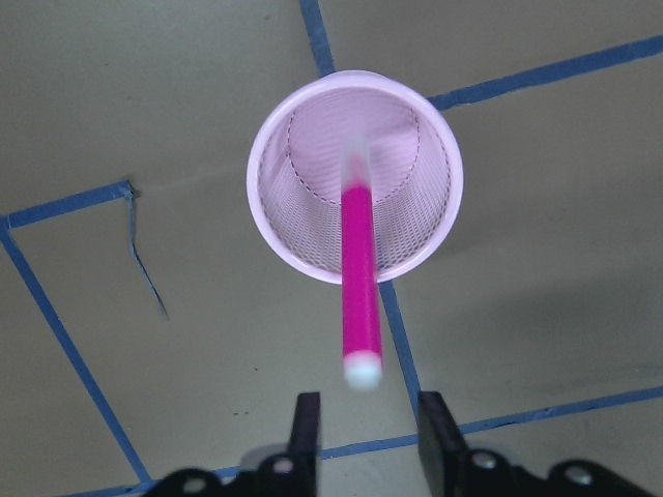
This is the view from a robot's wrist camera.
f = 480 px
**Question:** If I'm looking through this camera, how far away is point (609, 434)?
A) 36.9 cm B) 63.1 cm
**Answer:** A

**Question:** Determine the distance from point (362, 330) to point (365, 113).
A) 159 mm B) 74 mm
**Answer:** A

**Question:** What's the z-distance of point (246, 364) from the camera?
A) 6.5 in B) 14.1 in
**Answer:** B

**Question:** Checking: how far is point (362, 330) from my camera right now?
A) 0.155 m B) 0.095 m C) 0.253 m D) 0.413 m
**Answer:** A

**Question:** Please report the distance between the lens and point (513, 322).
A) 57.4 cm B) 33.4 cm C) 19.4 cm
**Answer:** B

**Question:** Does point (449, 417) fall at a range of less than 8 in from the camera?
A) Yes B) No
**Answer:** A

